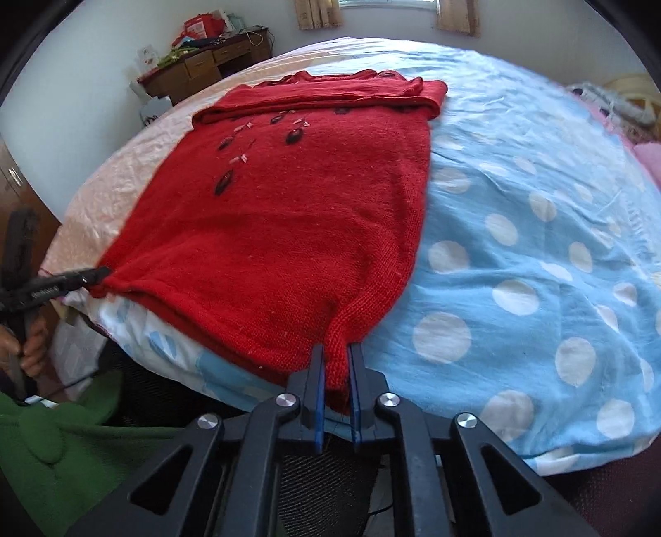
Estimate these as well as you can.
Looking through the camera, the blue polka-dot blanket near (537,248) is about 5.6 inches away.
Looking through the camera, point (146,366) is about 6.0 inches away.
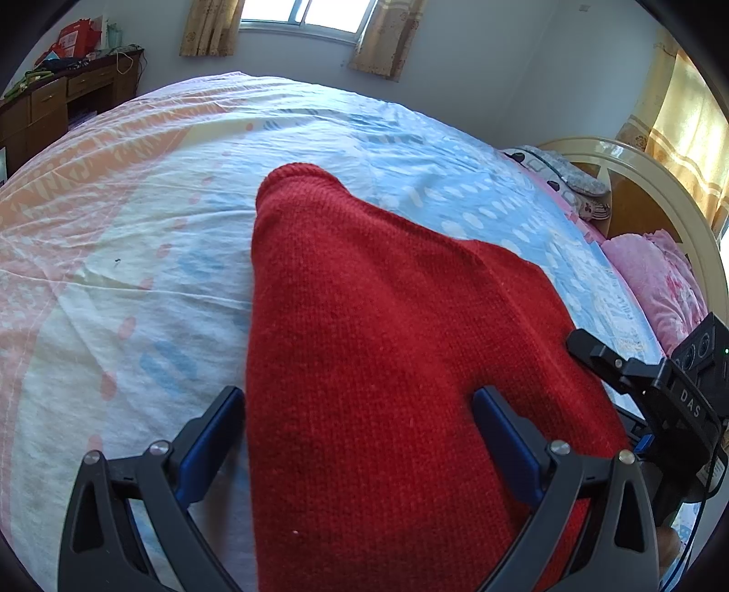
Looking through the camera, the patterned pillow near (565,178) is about 34.8 inches away.
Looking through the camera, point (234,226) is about 6.7 inches away.
